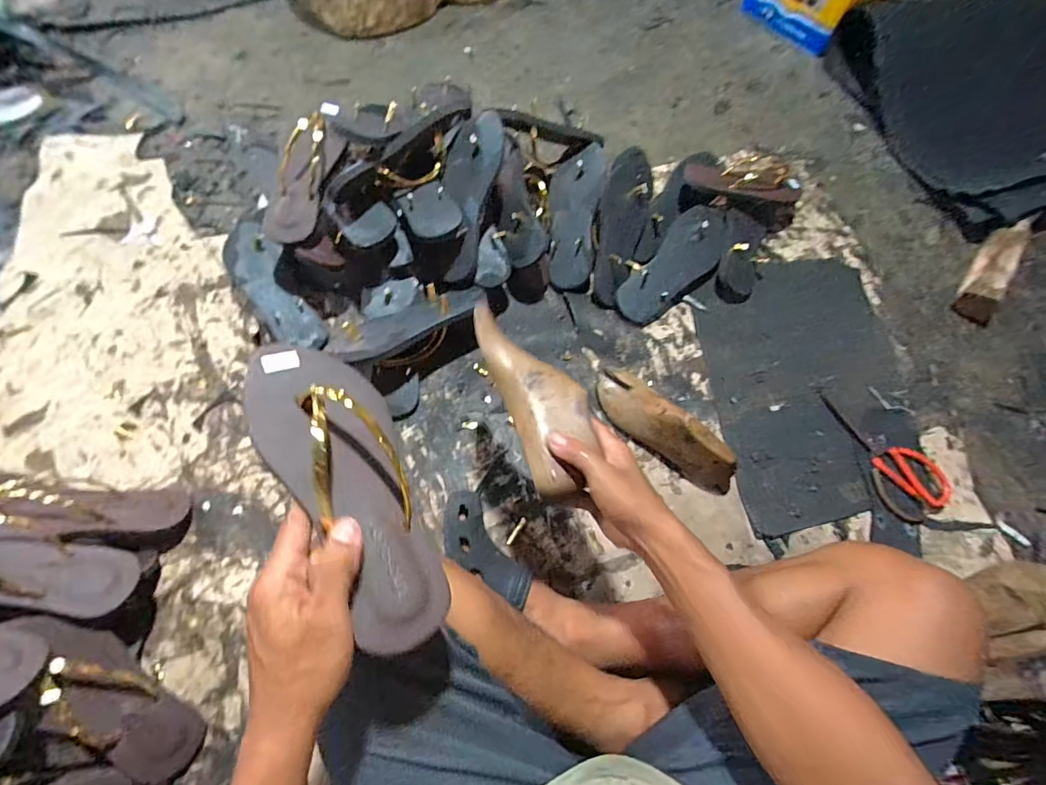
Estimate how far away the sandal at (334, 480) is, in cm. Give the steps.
Opposite edges: (279, 345), (430, 639)
Physical size ≈ 23.2 cm
Size in pixels = √((430 - 279)² + (639 - 345)²) = 331 px
Focal length ≈ 480 px
Depth = focal length × physical size / size in pixels = 480 × 23.2 / 331 = 33.6 cm
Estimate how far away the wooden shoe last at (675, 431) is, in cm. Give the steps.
Opposite edges: (597, 380), (731, 478)
Physical size ≈ 23.7 cm
Size in pixels = √((731 - 597)² + (478 - 380)²) = 166 px
Depth = focal length × physical size / size in pixels = 480 × 23.7 / 166 = 68.5 cm
